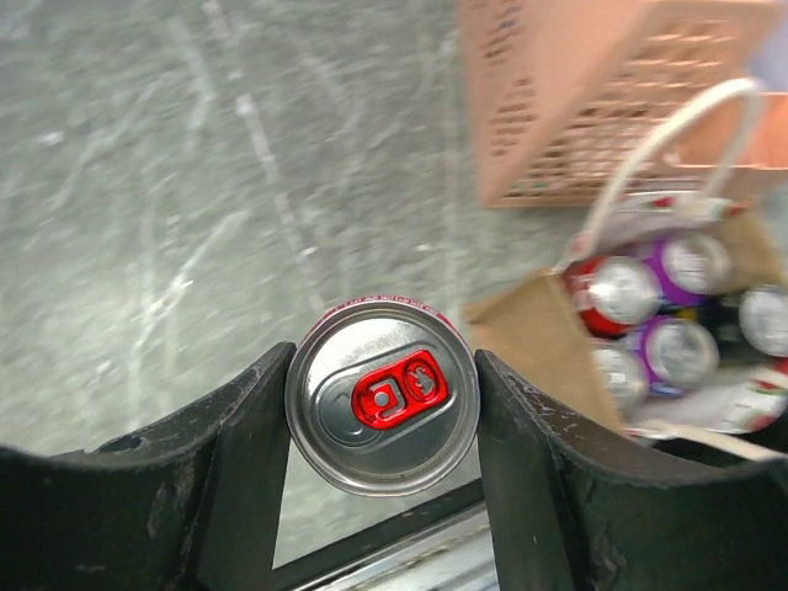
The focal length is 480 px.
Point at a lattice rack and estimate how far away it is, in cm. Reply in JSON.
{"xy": [570, 79], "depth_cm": 31.8}
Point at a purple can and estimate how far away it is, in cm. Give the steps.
Pixel: (677, 350)
Endpoints: (654, 317), (695, 387)
Size in pixels = sqrt((695 - 654)^2 + (387 - 317)^2) = 81 px
Actual size: about 6.1 cm
Distance = focal length * actual size / size in pixels = 480 * 6.1 / 81 = 36.1 cm
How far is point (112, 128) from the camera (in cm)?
45.4
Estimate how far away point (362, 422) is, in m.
0.124
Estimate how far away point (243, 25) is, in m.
0.498
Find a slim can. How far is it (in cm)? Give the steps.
Pixel: (382, 388)
Endpoints: (382, 296), (382, 495)
Size in pixels = 495 - 296 = 199 px
Actual size: about 5.2 cm
Distance = focal length * actual size / size in pixels = 480 * 5.2 / 199 = 12.5 cm
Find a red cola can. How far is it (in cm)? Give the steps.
Pixel: (613, 289)
Endpoints: (600, 255), (630, 329)
Size in pixels = sqrt((630 - 600)^2 + (329 - 255)^2) = 80 px
Actual size: about 6.3 cm
Distance = focal length * actual size / size in pixels = 480 * 6.3 / 80 = 37.8 cm
